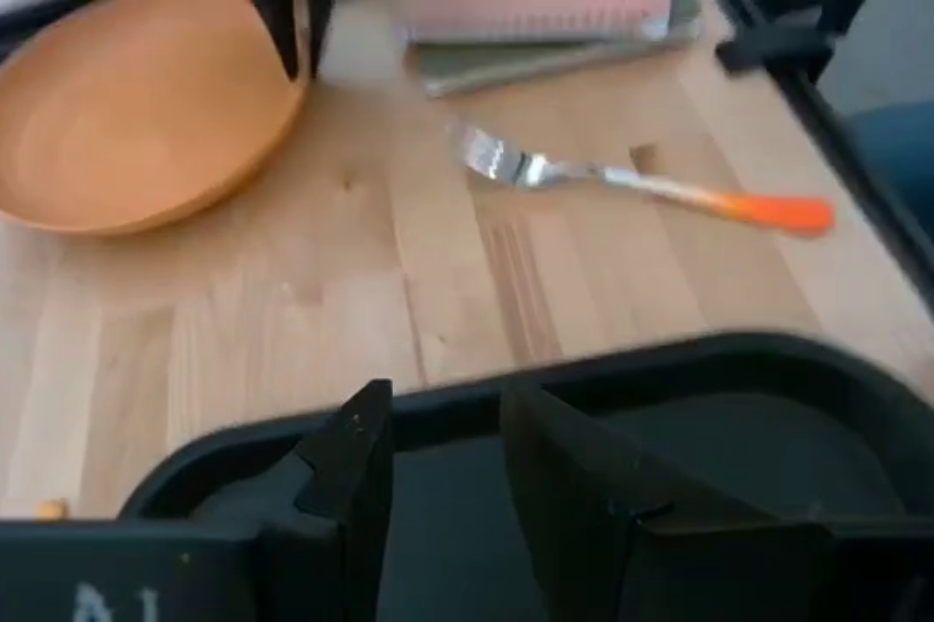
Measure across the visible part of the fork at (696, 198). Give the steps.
Actual span ≈ 20.2 cm
Opposite edges: (457, 147), (829, 227)
Span in the image = sqrt((829 - 457)^2 + (227 - 147)^2) = 381 px
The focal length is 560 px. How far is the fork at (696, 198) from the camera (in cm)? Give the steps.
Distance = focal length * actual span / span in the image = 560 * 20.2 / 381 = 29.7 cm
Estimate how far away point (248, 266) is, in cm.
33.9
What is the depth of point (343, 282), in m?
0.319
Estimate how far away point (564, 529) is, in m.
0.076
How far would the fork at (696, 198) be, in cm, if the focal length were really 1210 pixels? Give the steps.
Distance = focal length * actual span / span in the image = 1210 * 20.2 / 381 = 64.2 cm
